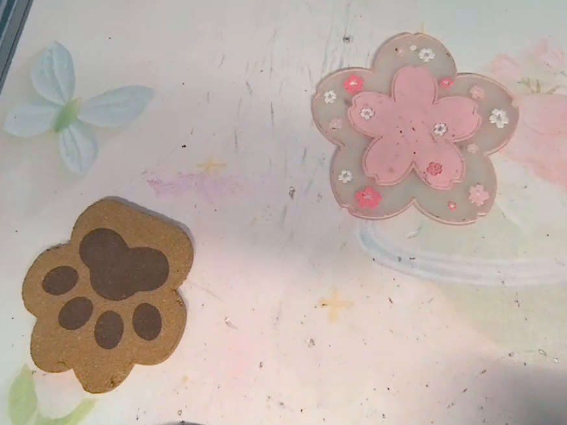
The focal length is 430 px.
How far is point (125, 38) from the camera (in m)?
0.36
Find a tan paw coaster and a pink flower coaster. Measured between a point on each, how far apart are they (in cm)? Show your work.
Tan paw coaster: at (106, 305), depth ≈ 30.3 cm
Pink flower coaster: at (417, 122), depth ≈ 33.5 cm
Gap in the image plane ≈ 25.9 cm
Depth gap = 33.5 − 30.3 = 3.2 cm
Total distance = √(gap in the image plane² + depth gap²) = √(25.9² + 3.2²) = 26.1 cm
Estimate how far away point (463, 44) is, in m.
0.35
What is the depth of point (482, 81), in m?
0.34
